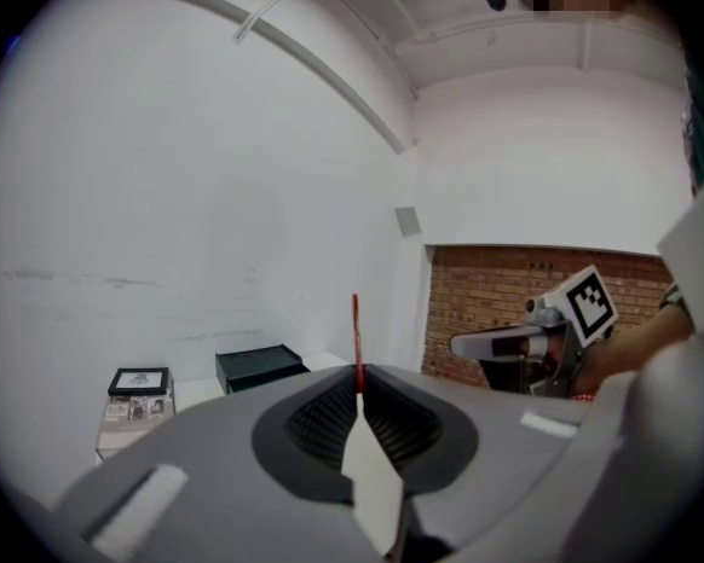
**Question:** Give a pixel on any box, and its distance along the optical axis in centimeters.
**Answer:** (259, 365), 47.1 cm

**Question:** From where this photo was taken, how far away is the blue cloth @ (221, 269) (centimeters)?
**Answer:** I can't tell, because I don't see any blue cloth.

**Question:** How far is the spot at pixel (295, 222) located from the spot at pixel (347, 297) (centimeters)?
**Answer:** Around 43.4 cm.

